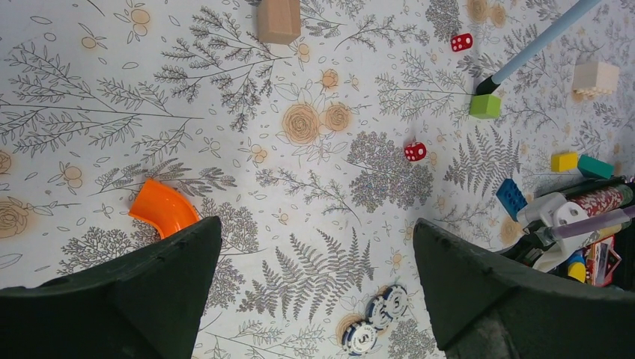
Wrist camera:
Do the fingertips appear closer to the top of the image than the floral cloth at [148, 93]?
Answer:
No.
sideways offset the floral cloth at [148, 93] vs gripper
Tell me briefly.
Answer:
I'd say 0.135 m to the left.
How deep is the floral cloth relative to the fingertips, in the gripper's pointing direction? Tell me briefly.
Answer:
About 0.138 m.
